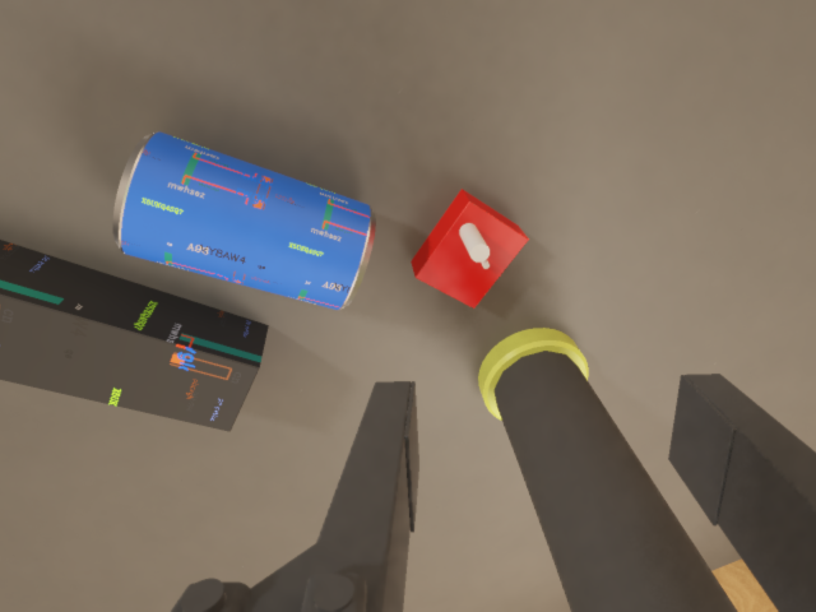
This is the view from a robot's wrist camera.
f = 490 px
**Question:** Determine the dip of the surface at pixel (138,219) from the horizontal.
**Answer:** 2°

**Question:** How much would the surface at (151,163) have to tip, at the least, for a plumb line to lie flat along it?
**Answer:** 39°

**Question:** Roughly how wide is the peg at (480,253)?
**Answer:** 0.5 inches

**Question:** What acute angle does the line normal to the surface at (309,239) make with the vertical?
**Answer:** 29°

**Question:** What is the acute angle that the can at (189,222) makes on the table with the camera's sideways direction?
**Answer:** 22°

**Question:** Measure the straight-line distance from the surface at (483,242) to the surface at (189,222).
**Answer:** 6.1 inches

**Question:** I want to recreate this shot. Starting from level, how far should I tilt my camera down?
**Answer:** 58°

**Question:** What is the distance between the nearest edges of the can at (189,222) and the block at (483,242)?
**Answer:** 1.6 inches

